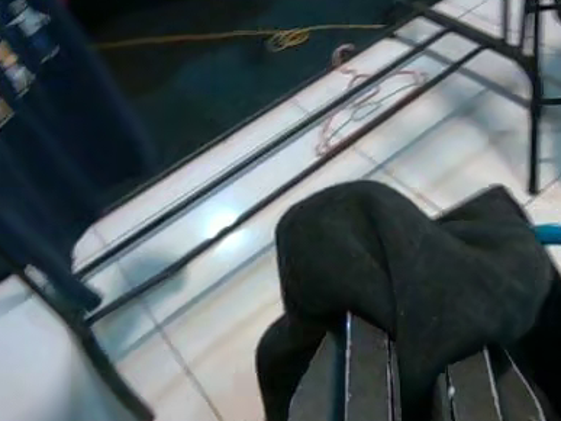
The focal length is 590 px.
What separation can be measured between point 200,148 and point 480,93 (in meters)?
0.626

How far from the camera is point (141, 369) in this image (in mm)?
1026

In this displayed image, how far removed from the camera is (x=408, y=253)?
0.092m

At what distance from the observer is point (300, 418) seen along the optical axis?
74 mm

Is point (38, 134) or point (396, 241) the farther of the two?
point (38, 134)

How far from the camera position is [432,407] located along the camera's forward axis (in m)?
0.078

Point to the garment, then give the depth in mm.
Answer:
(421, 253), 93 mm

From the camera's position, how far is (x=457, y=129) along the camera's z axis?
1.199 metres

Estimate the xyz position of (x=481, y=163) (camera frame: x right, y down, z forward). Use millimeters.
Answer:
(394, -92, 1127)

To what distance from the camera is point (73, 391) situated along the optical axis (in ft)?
3.395

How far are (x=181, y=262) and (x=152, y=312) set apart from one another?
0.106m

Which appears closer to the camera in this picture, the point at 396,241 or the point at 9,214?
the point at 396,241

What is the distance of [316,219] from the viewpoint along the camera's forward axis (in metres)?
0.098

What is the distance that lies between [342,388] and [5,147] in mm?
697

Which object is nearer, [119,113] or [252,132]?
[119,113]

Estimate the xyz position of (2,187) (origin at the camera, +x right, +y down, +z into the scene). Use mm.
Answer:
(-301, -24, 689)

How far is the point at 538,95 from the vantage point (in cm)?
98.9

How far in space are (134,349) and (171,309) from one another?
3.53 inches
